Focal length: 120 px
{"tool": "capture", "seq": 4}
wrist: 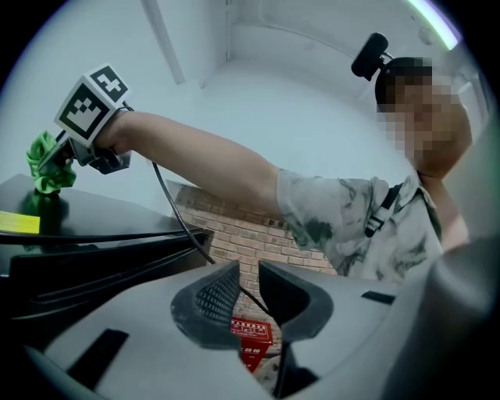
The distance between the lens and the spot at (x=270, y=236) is 764 mm.
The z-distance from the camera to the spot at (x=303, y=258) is 768 mm.
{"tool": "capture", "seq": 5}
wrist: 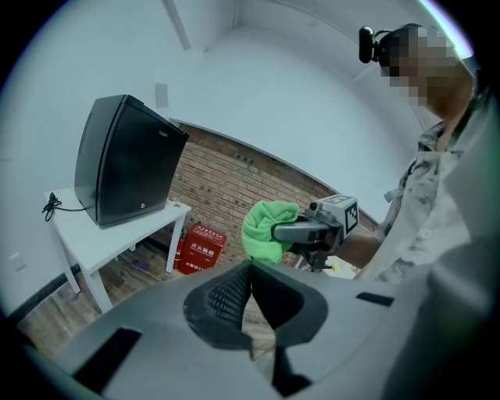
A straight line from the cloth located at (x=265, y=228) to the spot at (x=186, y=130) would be 1266 mm long.
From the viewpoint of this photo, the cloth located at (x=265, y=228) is 175 mm away.
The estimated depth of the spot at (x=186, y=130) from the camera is 967 mm.
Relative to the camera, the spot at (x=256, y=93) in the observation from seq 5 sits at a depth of 838 mm.
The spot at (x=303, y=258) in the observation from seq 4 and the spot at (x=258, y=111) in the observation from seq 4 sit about 1105 mm from each other.
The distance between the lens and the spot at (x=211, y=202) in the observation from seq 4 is 756 mm.
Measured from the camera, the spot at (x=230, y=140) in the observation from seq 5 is 1031 mm away.
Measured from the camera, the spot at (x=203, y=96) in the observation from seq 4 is 716 mm away.
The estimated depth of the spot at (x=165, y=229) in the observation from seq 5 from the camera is 1190 mm.
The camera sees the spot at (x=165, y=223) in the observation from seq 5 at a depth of 583 mm.
